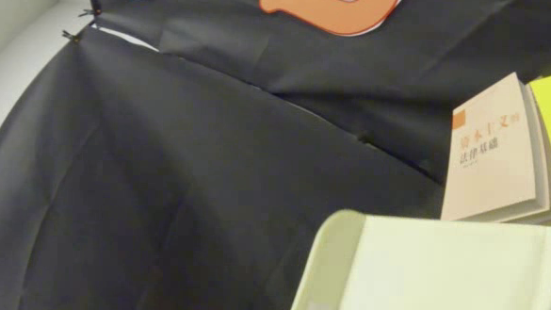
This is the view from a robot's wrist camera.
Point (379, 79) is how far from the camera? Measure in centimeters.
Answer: Approx. 67.5 centimeters
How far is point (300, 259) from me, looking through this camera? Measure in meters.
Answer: Approx. 0.762 meters
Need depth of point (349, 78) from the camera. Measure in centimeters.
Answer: Approx. 71.2 centimeters
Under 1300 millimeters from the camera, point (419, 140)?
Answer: Yes
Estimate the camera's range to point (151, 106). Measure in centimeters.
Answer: Approx. 81.9 centimeters
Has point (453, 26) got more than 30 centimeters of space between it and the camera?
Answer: Yes
